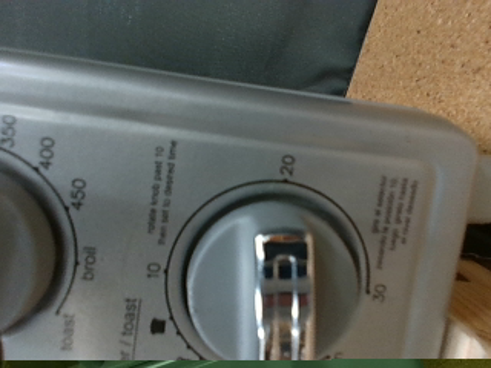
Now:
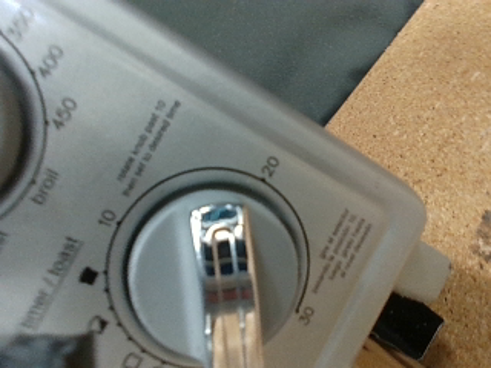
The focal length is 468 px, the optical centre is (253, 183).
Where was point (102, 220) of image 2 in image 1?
[149, 273]
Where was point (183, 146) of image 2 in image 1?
[195, 180]
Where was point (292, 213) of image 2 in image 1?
[327, 201]
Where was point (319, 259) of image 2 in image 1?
[373, 235]
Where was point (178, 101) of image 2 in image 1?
[174, 141]
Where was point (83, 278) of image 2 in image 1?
[153, 329]
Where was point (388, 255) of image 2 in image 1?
[446, 203]
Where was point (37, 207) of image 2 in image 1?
[89, 283]
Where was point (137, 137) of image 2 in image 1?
[150, 188]
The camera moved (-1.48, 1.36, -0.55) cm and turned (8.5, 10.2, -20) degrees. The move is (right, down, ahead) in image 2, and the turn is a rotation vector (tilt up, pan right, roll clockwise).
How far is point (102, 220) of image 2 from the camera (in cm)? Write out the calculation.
Same point in image 1: (149, 273)
Lens distortion: small
Without the rotation = (149, 273) rotated by (-8.5, -10.2, 20) degrees = (12, 293)
Disparity in x = 12 - 102 = -90 px
Pixels from centre = 12 - 253 = -241 px
Depth = (focal length · move right - pixels from centre · move ahead) / disparity = (468 · (-1.48) - (-241) · (-0.55)) / (-90) = (-692.64 - 132.55) / (-90) = -825.19 / (-90) = 9.2 cm
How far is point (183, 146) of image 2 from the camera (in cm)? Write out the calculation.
Same point in image 1: (195, 180)
Lens distortion: small
Without the rotation = (195, 180) rotated by (-8.5, -10.2, 20) degrees = (101, 214)
Disparity in x = 101 - 183 = -82 px
Pixels from centre = 101 - 253 = -152 px
Depth = (focal length · move right - pixels from centre · move ahead) / disparity = (468 · (-1.48) - (-152) · (-0.55)) / (-82) = (-692.64 - 83.6) / (-82) = -776.24 / (-82) = 9.5 cm
